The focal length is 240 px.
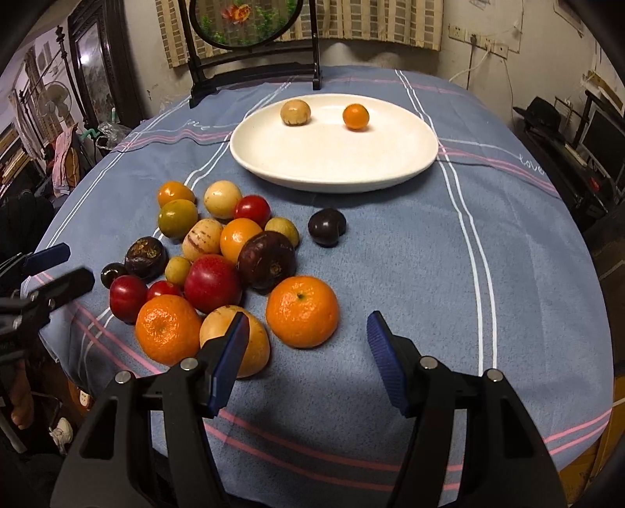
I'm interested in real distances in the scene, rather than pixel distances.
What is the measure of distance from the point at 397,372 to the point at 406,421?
0.07 meters

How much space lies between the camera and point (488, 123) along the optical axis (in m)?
0.33

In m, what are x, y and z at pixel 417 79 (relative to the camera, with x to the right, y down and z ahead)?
(0.290, -0.478, 0.471)

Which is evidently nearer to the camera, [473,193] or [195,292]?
[195,292]

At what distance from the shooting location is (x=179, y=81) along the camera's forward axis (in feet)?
3.42

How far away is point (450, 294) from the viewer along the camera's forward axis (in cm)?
15.7

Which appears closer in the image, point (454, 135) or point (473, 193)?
point (473, 193)

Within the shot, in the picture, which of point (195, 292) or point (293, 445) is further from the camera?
point (195, 292)

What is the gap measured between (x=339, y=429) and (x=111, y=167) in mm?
574

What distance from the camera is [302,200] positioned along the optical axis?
0.23 meters

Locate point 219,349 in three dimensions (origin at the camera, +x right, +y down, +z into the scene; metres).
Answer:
(-0.035, 0.036, 0.084)

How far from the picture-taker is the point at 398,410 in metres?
0.12

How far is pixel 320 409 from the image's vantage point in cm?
12.0

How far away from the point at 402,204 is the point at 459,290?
9.8 centimetres

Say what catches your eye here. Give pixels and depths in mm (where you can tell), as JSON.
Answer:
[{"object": "blue cloth", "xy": [422, 266], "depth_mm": 174}, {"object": "smooth yellow-tan fruit", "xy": [222, 328]}, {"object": "small orange", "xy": [355, 117], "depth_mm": 283}, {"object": "tan round fruit", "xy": [295, 112], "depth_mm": 302}, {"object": "dark-framed round screen", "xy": [250, 23]}, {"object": "large dimpled mandarin", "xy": [301, 317], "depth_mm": 130}]

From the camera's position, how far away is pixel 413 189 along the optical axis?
0.23 metres

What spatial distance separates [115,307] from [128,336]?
26 mm

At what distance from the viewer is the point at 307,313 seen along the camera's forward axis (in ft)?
0.43
